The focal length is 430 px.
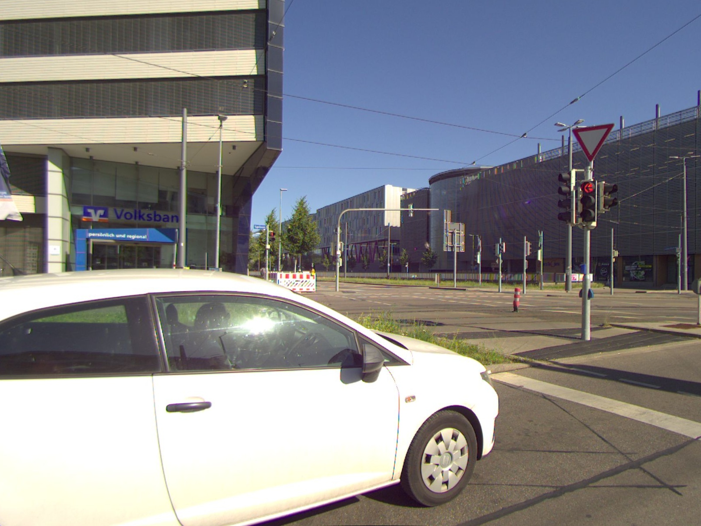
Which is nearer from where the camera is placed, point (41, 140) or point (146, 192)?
point (41, 140)

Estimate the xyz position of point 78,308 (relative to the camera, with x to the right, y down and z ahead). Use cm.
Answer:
(-119, 19, 198)

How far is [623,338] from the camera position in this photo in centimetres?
851

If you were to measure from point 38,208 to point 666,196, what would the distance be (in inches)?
2779

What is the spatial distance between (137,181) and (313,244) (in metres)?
13.5

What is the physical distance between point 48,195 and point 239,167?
38.6 ft

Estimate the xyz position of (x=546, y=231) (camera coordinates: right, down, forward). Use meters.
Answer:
(35.73, -5.48, 76.23)

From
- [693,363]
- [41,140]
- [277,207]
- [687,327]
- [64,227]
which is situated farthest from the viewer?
[277,207]

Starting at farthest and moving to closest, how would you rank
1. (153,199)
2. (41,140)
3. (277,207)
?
(277,207), (153,199), (41,140)

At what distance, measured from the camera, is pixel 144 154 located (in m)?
29.6

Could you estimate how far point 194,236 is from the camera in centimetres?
3780

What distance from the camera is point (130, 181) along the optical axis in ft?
104

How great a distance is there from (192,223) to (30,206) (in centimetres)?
975

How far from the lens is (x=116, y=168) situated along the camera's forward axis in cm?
3149

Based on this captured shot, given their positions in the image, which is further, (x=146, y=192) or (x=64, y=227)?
(x=146, y=192)

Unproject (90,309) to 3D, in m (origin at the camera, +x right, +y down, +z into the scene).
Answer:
(-1.23, 0.21, 2.13)

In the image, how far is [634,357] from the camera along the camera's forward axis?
6733 mm

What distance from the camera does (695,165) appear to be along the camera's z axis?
5475 centimetres

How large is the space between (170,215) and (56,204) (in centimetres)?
672

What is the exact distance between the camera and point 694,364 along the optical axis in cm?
635

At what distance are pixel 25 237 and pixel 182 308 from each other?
35397 mm

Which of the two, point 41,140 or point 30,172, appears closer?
point 41,140

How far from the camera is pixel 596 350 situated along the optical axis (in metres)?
7.28
